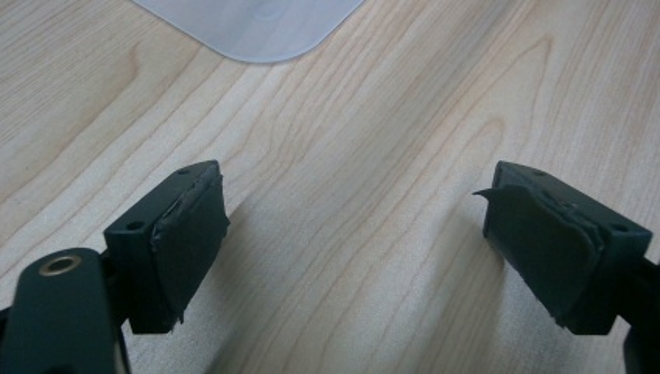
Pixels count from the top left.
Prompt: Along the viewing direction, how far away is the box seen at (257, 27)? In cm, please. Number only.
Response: 13.7

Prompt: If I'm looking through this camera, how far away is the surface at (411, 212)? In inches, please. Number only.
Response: 4.1

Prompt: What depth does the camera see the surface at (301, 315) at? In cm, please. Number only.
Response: 9.2

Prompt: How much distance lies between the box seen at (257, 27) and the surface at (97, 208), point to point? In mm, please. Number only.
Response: 90

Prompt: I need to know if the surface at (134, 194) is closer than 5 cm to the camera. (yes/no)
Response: no

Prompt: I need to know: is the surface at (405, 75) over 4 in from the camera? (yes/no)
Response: yes

